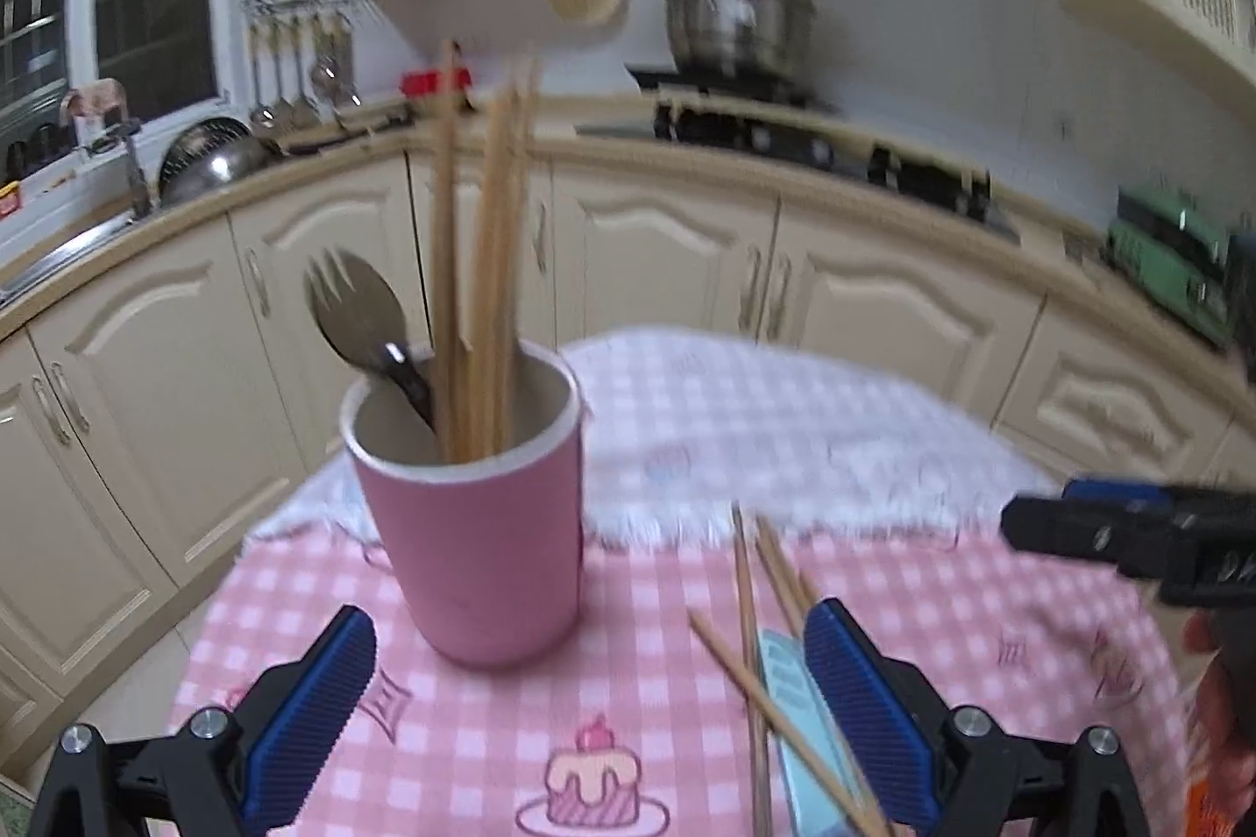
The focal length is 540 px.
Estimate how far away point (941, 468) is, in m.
0.299
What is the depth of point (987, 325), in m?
0.571
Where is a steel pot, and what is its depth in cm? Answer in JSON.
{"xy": [736, 15], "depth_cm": 66.3}
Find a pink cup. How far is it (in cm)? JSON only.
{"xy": [483, 542], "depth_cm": 16.3}
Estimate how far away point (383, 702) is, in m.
0.196
